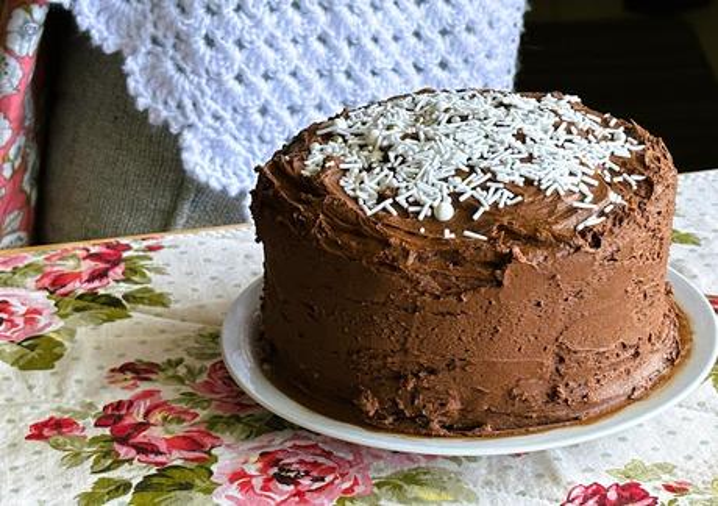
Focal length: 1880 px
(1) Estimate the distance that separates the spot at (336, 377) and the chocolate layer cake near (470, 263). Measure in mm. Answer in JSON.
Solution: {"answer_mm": 104}
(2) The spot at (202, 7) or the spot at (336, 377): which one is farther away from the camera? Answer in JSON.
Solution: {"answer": "spot at (202, 7)"}
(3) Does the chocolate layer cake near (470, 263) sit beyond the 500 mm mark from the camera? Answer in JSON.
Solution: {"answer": true}
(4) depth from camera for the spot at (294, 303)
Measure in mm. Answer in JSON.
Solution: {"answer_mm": 1000}
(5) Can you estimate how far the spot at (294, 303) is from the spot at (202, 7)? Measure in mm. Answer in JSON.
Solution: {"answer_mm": 368}
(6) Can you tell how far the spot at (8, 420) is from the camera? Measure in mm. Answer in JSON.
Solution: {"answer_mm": 1021}
